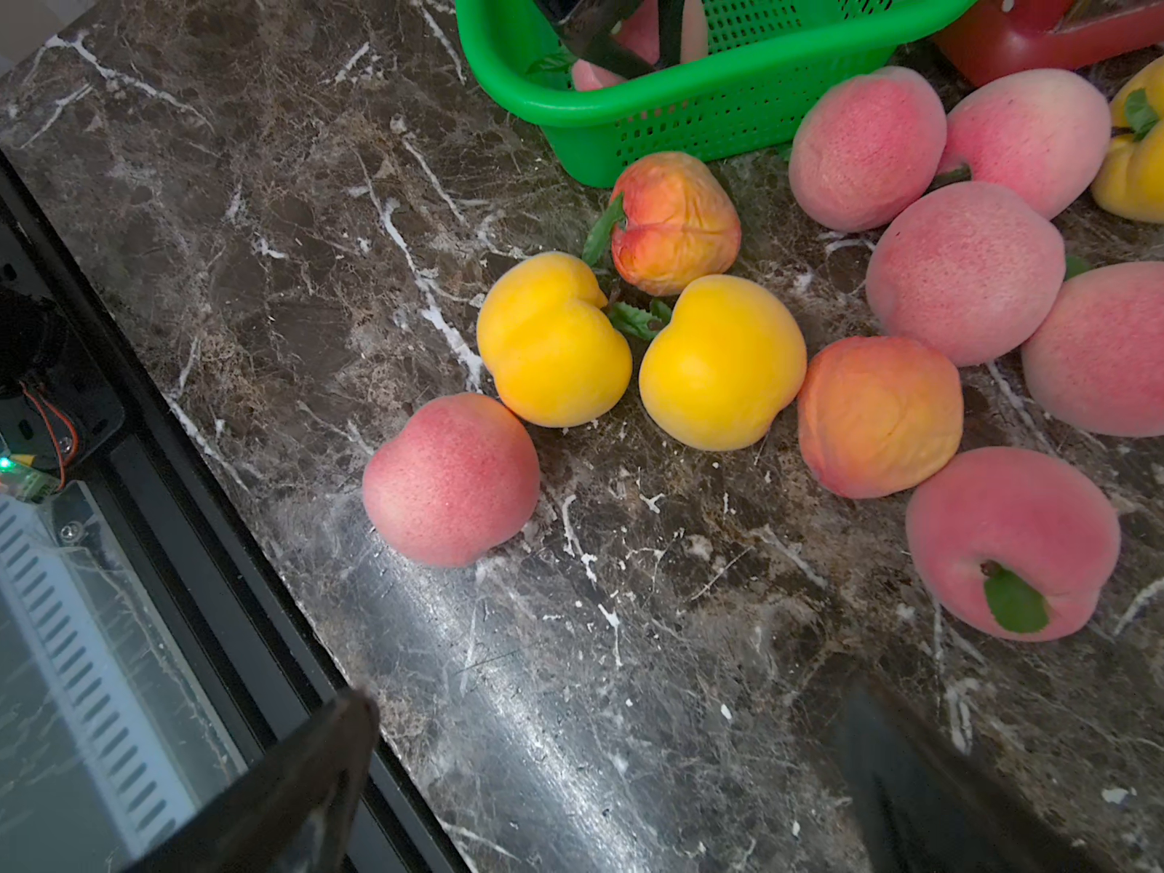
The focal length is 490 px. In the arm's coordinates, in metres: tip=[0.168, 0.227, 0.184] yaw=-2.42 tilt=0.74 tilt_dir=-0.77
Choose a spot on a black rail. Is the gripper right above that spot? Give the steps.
Black rail: pixel (165, 482)
Where the gripper would land: (638, 628)
Error right in the image ≈ -0.295 m
Error up in the image ≈ 0.077 m
Image right, in the arm's axes = (cos(yaw), sin(yaw)) = (cos(-2.42), sin(-2.42)) = (-0.751, -0.661)
Image up, in the arm's axes = (-sin(yaw), cos(yaw)) = (0.661, -0.751)
Move = error right × image right + error up × image up = -0.295 × (-0.751, -0.661) + 0.077 × (0.661, -0.751) = (0.272, 0.137) m
Target = tip + move = (0.168, 0.227) + (0.272, 0.137) = (0.440, 0.364) m
Distance to move = √(0.272² + 0.137²) = 0.305 m
Lined up (within 0.02 m)? 0.305 ≥ 0.02, so no
